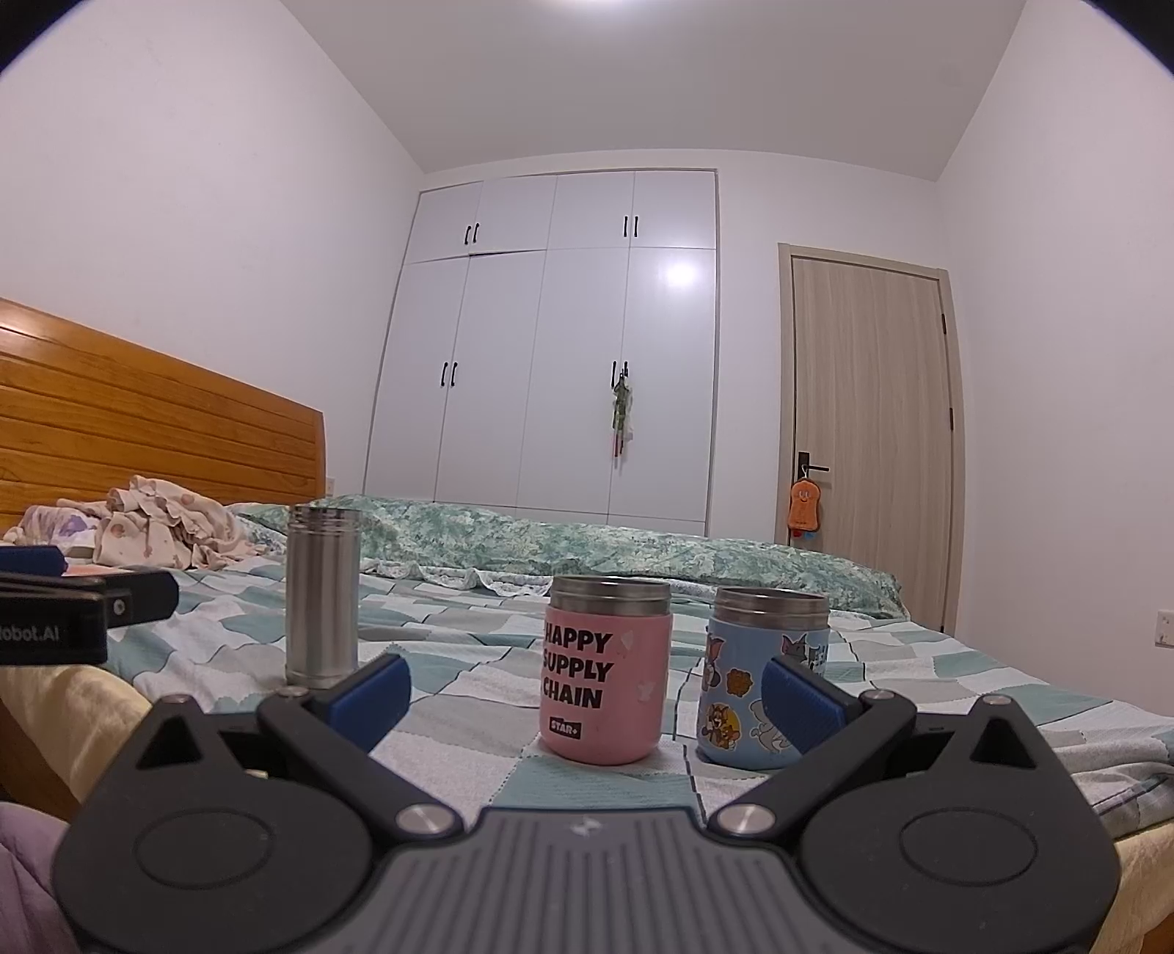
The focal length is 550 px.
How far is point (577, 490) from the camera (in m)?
2.463
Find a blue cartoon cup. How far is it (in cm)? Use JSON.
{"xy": [756, 624], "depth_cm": 31.6}
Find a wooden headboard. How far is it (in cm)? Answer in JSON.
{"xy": [152, 428], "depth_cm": 128.5}
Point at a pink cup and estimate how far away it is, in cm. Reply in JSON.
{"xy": [609, 627], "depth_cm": 31.3}
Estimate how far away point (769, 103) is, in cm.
199.5
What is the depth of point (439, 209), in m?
2.709
